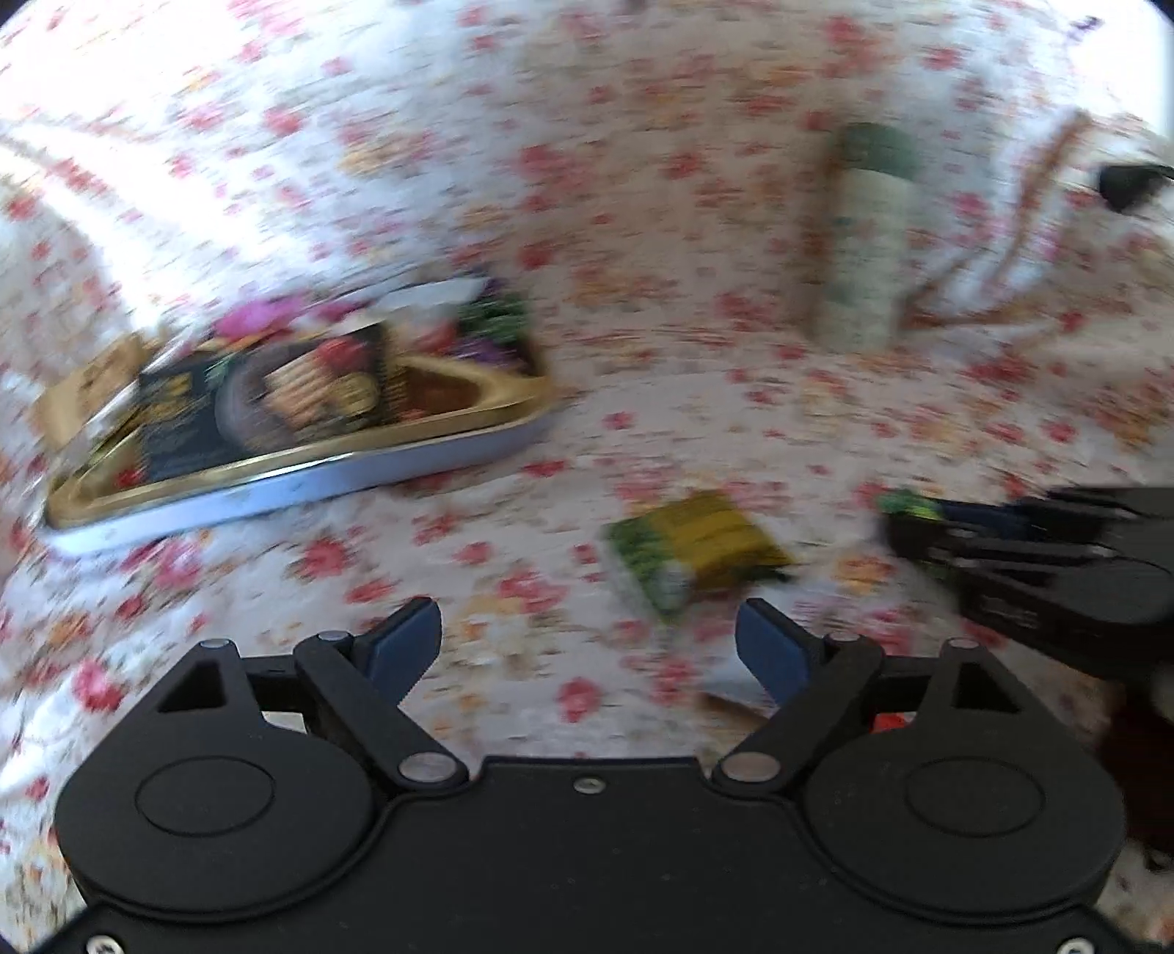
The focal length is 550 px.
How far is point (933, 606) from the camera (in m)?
0.195
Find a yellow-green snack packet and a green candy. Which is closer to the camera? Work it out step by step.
Yellow-green snack packet: pixel (698, 558), depth: about 18.9 cm
Green candy: pixel (907, 505), depth: about 22.2 cm
Depths: 18.9 < 22.2
Closer: yellow-green snack packet
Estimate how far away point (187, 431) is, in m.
0.201
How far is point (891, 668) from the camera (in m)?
0.080
